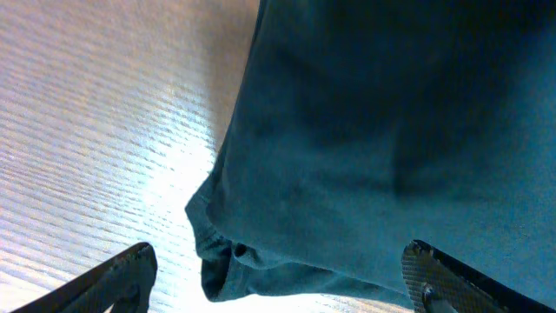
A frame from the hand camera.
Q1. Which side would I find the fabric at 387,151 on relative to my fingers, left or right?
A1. right

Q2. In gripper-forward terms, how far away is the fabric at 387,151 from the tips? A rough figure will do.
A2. 5 centimeters

